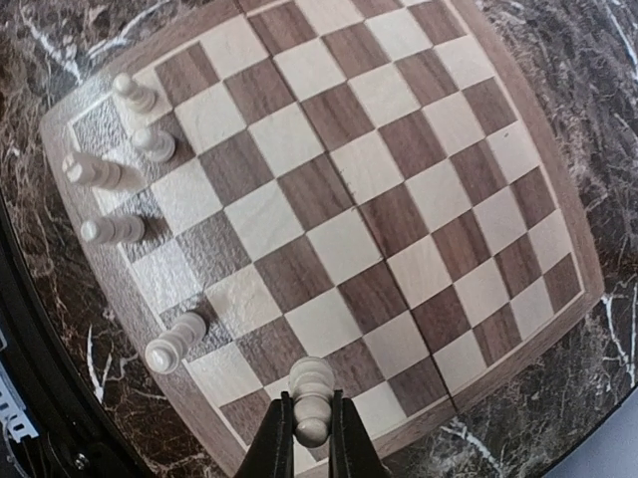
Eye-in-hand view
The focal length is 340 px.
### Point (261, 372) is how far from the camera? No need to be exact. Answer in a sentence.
Its depth is about 17 centimetres.

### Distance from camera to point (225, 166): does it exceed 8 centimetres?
yes

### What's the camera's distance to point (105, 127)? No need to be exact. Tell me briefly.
Looks like 16 centimetres.

